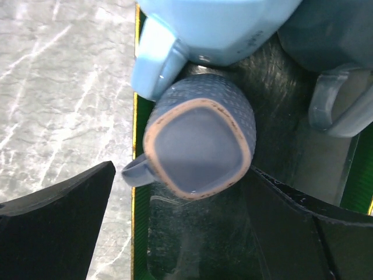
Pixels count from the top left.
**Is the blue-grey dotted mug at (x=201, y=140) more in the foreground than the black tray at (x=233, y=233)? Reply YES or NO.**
YES

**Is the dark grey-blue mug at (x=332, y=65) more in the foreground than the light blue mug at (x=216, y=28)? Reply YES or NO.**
NO

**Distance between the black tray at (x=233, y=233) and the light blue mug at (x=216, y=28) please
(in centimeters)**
17.9 centimeters

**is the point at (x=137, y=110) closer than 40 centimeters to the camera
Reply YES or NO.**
YES

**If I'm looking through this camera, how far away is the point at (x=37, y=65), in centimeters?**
19.0 centimeters

